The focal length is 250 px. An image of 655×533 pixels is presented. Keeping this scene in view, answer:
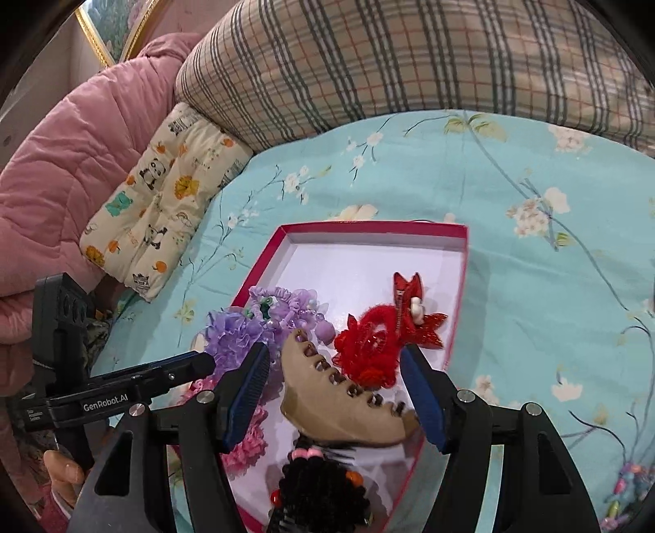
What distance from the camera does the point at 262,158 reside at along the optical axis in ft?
1.57

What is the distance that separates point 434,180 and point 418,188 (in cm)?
2.1

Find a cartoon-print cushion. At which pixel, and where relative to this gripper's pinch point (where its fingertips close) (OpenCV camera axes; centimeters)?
[164, 193], offset (-39.3, -24.2, 34.0)

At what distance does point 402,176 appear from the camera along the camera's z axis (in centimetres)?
26.7

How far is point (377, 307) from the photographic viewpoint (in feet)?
0.66

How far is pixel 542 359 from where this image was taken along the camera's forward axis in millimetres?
131

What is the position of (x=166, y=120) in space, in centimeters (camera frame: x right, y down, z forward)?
(-40.2, -38.9, 41.9)

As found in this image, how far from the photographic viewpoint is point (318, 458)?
13.7cm

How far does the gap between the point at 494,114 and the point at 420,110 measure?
11.2 cm

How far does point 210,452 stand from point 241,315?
0.16 metres

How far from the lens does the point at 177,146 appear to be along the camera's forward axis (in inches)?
17.61

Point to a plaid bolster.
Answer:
(409,62)

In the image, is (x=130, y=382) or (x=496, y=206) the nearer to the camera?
(x=130, y=382)

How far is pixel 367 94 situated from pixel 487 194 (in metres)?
0.24

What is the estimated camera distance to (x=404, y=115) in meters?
0.29

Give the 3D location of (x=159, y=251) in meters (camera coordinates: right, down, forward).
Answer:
(-0.369, -0.063, 0.448)

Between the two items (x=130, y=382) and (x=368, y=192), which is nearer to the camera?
(x=130, y=382)

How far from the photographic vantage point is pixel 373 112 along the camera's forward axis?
333 millimetres

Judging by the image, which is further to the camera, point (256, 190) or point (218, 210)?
point (218, 210)
